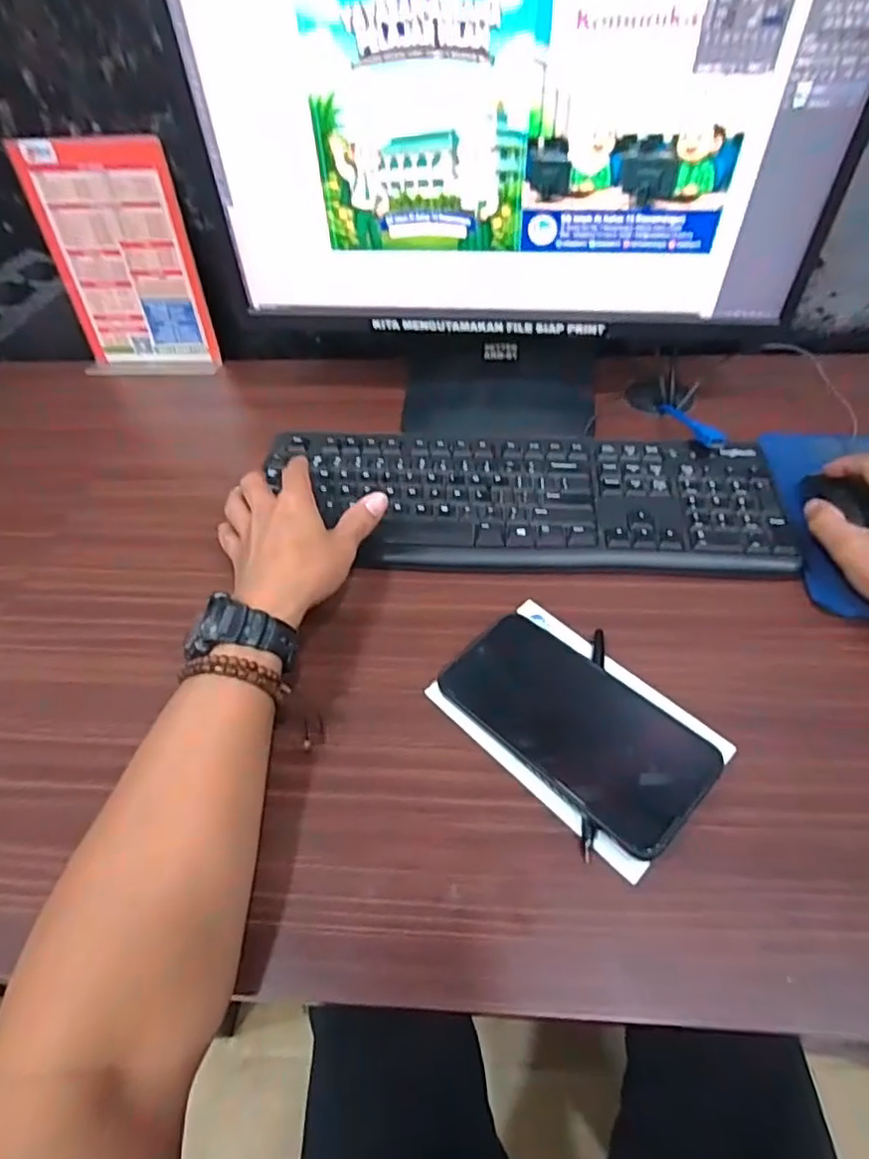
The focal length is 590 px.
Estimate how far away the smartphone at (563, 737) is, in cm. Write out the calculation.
Edges: (459, 655), (690, 816)
Physical span across the line of sight ≈ 17.4 cm
Span in pixels = √((690 - 459)² + (816 - 655)²) = 282 px
Depth = focal length · physical span / span in pixels = 590 · 17.4 / 282 = 36.4 cm
